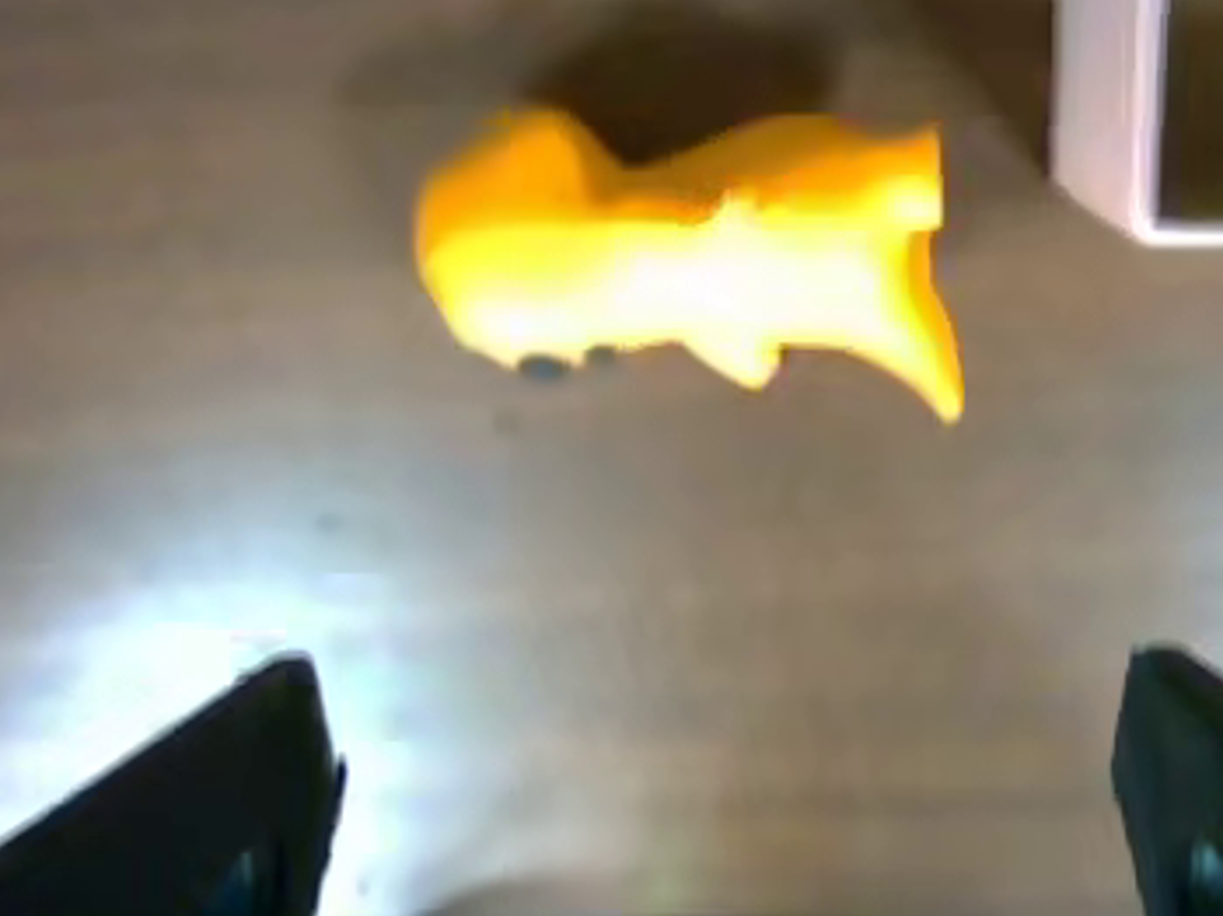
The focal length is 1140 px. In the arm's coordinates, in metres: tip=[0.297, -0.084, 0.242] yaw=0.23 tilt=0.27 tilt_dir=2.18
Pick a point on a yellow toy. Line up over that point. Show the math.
Yellow toy: at (739, 249)
Spot straight below the gripper: (816, 289)
Error right in the image ≈ -0.019 m
Error up in the image ≈ 0.011 m
Image right, in the arm's axes = (cos(yaw), sin(yaw)) = (cos(0.23), sin(0.23)) = (0.974, 0.228)
Image up, in the arm's axes = (-sin(yaw), cos(yaw)) = (-0.228, 0.974)
Move = error right × image right + error up × image up = -0.019 × (0.974, 0.228) + 0.011 × (-0.228, 0.974) = (-0.021, 0.006) m
Target = tip + move = (0.297, -0.084) + (-0.021, 0.006) = (0.276, -0.078) m
Length of the move = √((-0.021)² + 0.006²) = 0.022 m
Lined up already (within 0.02 m)? 0.022 ≥ 0.02, so no
